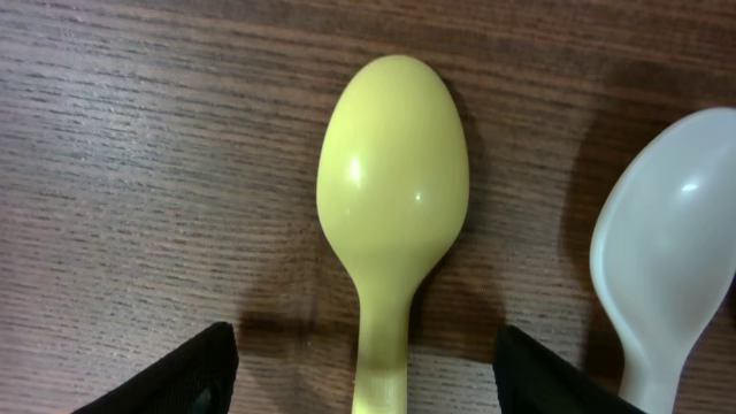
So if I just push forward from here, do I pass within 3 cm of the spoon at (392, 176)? No
